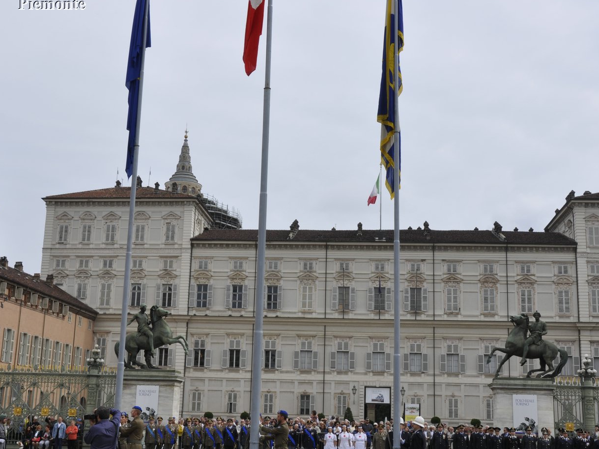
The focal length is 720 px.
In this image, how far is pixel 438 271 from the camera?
5609 cm

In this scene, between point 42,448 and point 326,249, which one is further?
point 326,249

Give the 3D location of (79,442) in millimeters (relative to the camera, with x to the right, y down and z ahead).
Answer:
(-8436, 8392, 27860)

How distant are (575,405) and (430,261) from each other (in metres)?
28.4

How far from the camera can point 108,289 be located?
5775cm

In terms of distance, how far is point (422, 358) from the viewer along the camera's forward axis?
54.3 m

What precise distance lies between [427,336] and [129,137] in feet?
133

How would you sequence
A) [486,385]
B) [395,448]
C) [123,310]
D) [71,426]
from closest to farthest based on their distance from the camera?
[395,448] → [123,310] → [71,426] → [486,385]

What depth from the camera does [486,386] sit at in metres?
52.8

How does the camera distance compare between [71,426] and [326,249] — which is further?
[326,249]

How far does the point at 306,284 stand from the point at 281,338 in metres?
4.60

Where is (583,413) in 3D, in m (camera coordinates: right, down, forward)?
(10.89, 7.26, 27.56)

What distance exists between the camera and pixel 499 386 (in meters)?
27.1

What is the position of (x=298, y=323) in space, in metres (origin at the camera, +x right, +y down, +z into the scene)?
(-0.11, 7.64, 55.67)

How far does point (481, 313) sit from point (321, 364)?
42.4 ft

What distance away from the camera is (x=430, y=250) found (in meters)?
56.3

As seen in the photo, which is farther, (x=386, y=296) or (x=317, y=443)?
(x=386, y=296)

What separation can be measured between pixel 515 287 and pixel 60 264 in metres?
36.1

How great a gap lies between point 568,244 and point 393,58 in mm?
43570

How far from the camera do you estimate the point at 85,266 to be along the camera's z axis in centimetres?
5831

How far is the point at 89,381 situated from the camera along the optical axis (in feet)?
92.2

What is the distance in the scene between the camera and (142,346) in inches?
1091

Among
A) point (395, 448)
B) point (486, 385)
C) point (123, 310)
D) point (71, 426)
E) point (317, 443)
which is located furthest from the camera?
point (486, 385)
